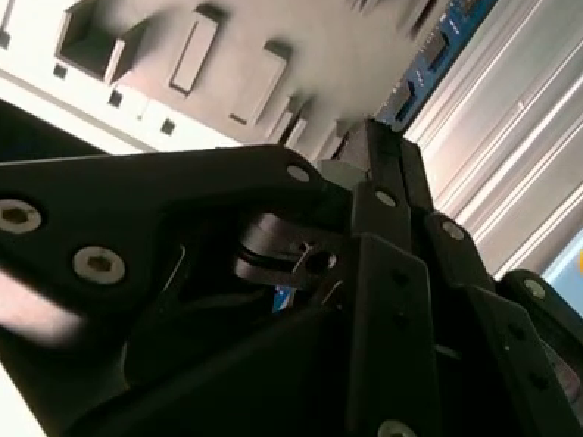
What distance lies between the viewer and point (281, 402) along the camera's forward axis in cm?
7.3

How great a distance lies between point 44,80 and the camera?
410mm

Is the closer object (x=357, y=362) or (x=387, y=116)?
(x=357, y=362)

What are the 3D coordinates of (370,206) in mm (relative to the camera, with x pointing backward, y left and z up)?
(-119, -16, 2)

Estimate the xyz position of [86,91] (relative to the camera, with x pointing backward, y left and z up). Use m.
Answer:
(-0.411, 0.140, 0.087)

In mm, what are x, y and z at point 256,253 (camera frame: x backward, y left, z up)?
(-113, 6, -7)

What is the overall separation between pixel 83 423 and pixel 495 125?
374 mm

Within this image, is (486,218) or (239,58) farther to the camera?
(486,218)

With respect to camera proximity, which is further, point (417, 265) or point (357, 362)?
point (417, 265)

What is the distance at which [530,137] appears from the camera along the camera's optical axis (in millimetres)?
391

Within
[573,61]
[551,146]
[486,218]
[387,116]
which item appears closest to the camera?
[387,116]

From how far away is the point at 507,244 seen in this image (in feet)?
1.44

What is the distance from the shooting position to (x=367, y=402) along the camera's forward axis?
71 mm

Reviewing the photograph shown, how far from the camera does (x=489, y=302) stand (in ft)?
0.33

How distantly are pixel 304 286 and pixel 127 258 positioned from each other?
4.4cm

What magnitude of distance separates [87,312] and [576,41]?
36.9 centimetres

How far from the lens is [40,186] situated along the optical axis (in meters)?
0.08

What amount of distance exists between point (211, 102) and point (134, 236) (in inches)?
12.79

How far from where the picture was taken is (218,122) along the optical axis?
40.4cm

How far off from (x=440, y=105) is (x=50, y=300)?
351 millimetres

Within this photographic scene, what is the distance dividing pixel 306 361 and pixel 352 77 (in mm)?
318

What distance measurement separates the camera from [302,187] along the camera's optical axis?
4.40 inches

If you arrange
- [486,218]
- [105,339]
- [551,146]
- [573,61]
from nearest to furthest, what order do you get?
[105,339] → [573,61] → [551,146] → [486,218]
